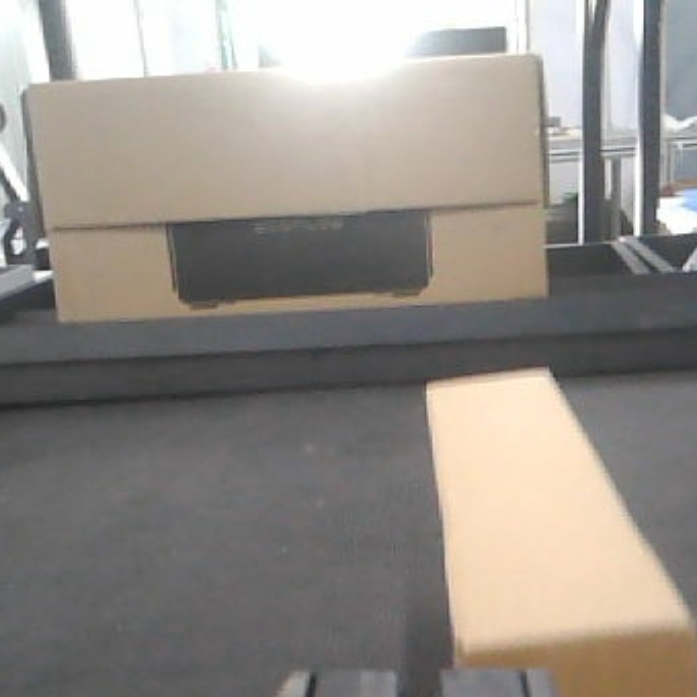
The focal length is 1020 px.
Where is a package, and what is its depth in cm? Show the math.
Position in the image: (214, 193)
Edges: (44, 205), (543, 174)
Span in pixels = √((543 - 44)² + (205 - 174)²) = 500 px
Real span ≈ 47.2 cm
Distance from the camera = focal length · real span / span in pixels = 1020 · 47.2 / 500 = 96.3 cm
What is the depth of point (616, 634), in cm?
23.0
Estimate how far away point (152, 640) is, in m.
0.55
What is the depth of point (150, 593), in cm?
60.3
